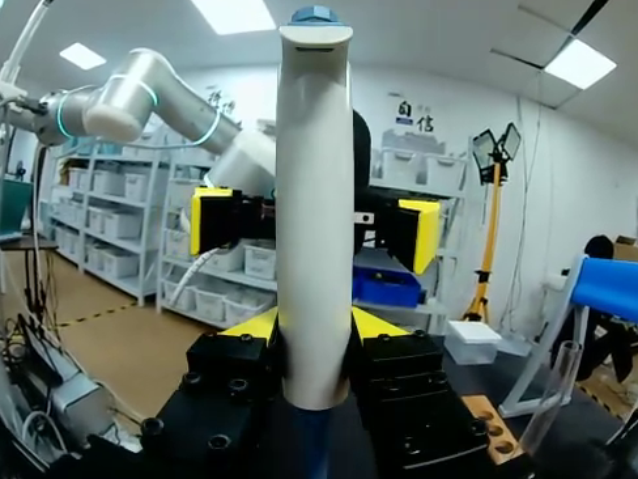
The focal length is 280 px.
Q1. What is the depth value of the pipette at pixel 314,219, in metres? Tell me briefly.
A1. Around 0.08 metres.

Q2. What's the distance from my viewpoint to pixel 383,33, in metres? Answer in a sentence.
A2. I'd say 1.75 metres.

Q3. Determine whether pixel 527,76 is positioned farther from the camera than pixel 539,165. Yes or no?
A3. no

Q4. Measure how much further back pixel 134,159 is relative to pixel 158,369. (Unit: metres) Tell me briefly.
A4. About 0.80 metres further away.

